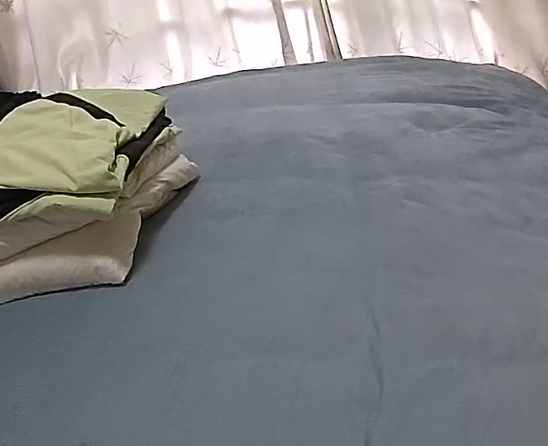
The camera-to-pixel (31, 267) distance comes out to 0.536 m.
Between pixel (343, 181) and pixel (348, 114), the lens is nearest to pixel (343, 181).
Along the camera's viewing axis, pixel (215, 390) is 0.372 m out.
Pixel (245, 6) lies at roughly 1.371 m from the camera.
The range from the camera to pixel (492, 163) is 0.700 m.
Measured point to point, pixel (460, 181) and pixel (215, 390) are 0.458 m apart.
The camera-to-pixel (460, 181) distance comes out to 0.656 m.
